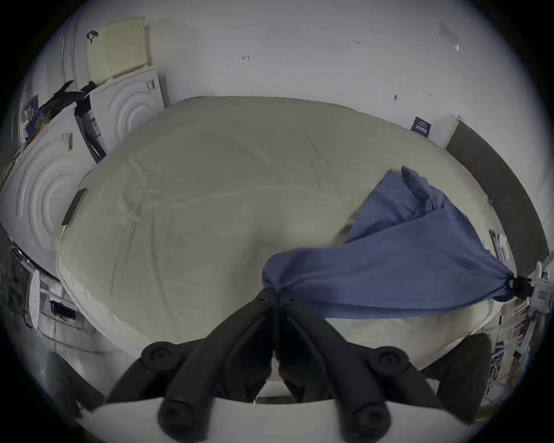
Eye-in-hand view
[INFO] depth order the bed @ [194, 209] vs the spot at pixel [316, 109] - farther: The spot at pixel [316, 109].
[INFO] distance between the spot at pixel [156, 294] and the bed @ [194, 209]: 15.2 cm.
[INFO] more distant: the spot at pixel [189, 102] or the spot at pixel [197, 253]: The spot at pixel [189, 102].
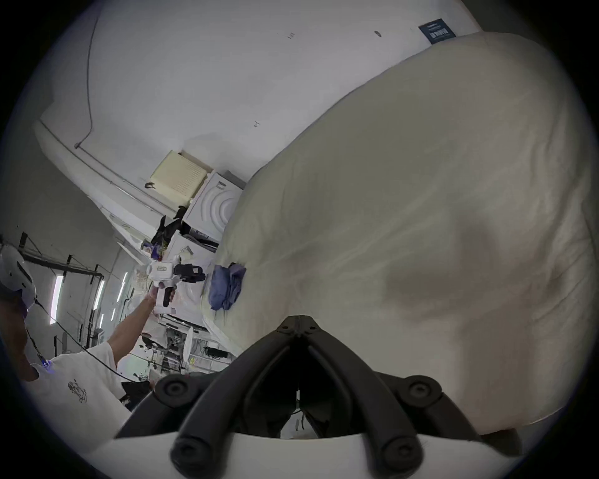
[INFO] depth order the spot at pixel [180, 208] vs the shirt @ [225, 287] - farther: The spot at pixel [180, 208].
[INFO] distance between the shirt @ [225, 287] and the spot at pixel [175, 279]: 21.6 cm.
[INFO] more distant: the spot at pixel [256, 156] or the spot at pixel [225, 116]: The spot at pixel [256, 156].
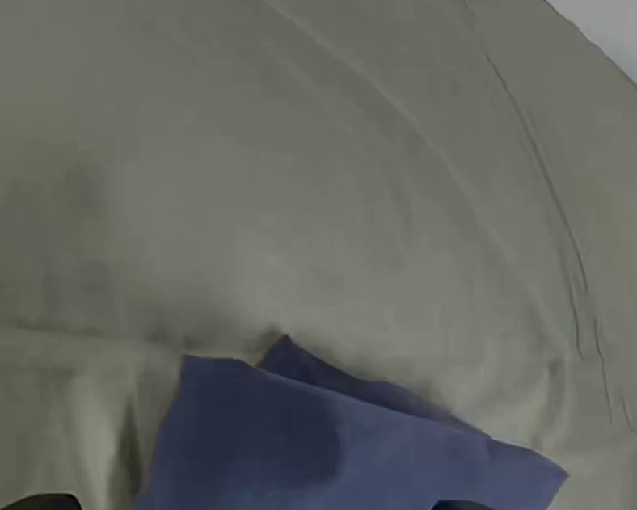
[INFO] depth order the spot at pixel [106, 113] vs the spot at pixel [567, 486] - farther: The spot at pixel [567, 486].
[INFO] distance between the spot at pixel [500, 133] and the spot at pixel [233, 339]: 33.9 cm.
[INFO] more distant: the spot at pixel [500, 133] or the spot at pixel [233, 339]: The spot at pixel [500, 133].
